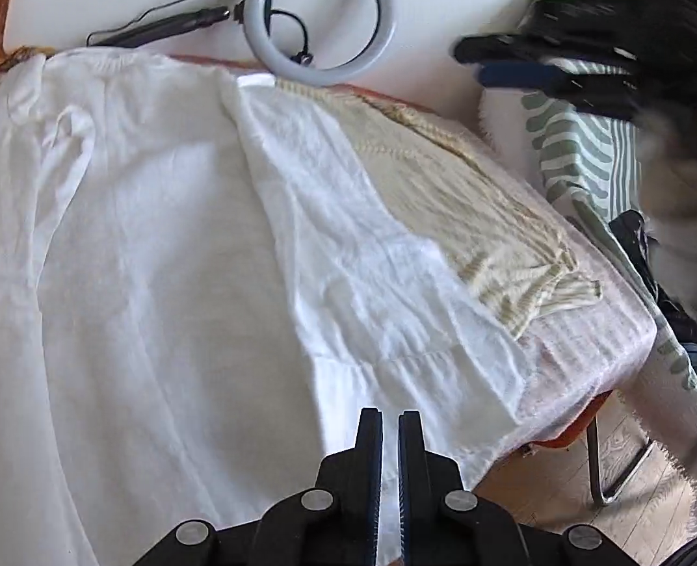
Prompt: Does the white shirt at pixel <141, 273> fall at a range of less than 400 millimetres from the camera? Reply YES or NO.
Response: YES.

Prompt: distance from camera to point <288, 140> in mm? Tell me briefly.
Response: Roughly 312 millimetres from the viewpoint.

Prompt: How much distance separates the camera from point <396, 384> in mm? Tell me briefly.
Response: 194 millimetres, roughly.

